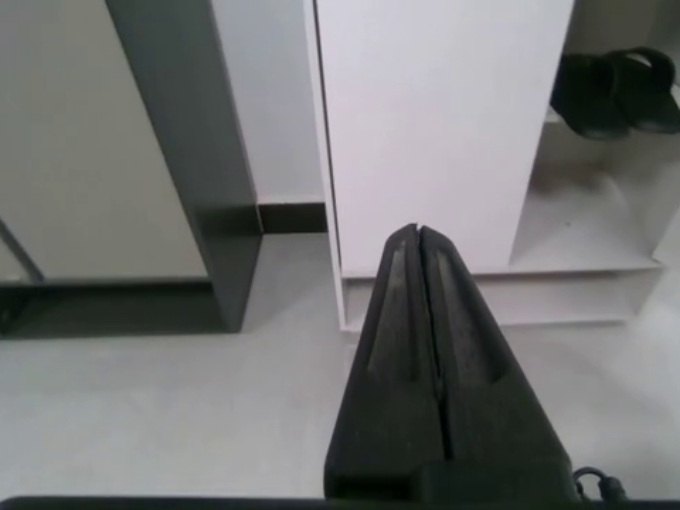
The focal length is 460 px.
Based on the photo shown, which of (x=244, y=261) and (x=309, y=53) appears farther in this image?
(x=244, y=261)

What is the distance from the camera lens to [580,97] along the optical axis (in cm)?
56.0

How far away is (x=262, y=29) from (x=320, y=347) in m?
0.494

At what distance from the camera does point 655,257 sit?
63.5 cm

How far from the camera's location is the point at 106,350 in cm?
78.6

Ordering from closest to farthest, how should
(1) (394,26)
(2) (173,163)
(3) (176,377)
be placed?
(1) (394,26) → (2) (173,163) → (3) (176,377)

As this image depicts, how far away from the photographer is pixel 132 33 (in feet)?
1.551

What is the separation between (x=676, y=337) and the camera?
2.342 ft

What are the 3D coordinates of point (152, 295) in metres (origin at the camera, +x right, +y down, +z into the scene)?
(-0.310, 0.068, 0.807)

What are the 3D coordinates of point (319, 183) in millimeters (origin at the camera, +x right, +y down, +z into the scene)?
(-38, -132, 883)

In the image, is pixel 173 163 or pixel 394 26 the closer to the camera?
pixel 394 26

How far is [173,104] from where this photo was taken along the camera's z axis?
22.01 inches

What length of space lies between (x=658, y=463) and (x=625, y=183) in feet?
1.414

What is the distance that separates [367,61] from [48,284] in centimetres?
55.4

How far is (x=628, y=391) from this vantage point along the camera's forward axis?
66.3cm

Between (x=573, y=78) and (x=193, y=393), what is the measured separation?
69.1cm

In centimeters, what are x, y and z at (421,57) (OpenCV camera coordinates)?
(8.0, -19.4, 45.8)

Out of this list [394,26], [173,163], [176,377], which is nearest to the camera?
[394,26]

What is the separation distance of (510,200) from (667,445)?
410 millimetres

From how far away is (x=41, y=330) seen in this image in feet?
2.633

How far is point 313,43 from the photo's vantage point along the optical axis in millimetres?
451

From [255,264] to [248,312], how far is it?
0.345ft

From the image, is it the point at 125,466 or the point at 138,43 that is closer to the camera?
the point at 138,43
